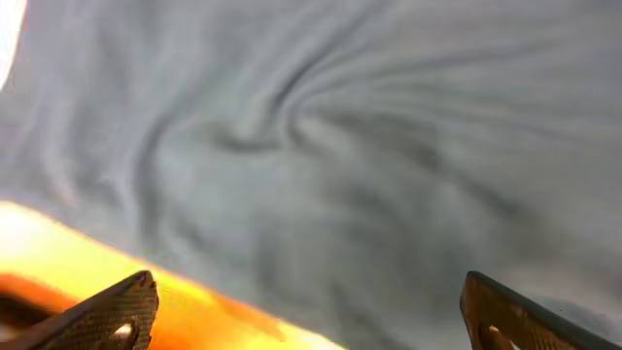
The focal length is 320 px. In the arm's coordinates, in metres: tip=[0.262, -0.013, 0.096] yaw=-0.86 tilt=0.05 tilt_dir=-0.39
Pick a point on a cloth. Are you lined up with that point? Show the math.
Cloth: pixel (328, 151)
Where the gripper would land: (302, 155)
Error right in the picture: about 0.017 m
Error up in the picture: about 0.003 m
Picture right, in the arm's axes = (cos(yaw), sin(yaw)) = (cos(-0.86), sin(-0.86)) = (0.652, -0.758)
Picture up, in the arm's axes = (-sin(yaw), cos(yaw)) = (0.758, 0.652)
Move = error right * picture right + error up * picture up = 0.017 * (0.652, -0.758) + 0.003 * (0.758, 0.652) = (0.013, -0.011) m
Goal = tip + move = (0.262, -0.013) + (0.013, -0.011) = (0.275, -0.024) m
Distance to move = sqrt(0.013^2 + (-0.011)^2) = 0.017 m
Lined up (within 0.02 m)? 0.017 < 0.02, so yes
